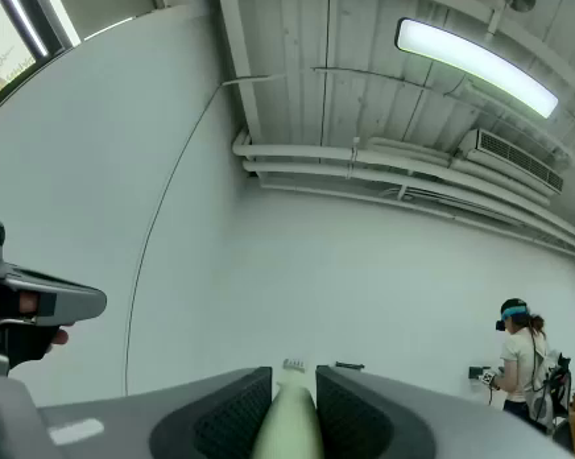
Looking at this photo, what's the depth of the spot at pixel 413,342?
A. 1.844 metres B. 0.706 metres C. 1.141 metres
C
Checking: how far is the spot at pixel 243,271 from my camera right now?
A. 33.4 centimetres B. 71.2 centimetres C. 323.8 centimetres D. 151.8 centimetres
D
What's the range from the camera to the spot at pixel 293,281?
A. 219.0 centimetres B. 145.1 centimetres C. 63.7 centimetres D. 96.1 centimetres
B
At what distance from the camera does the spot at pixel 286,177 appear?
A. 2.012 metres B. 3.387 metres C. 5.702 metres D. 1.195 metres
A
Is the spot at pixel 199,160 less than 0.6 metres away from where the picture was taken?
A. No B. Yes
A
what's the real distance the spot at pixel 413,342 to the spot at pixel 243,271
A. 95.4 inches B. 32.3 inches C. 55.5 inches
C
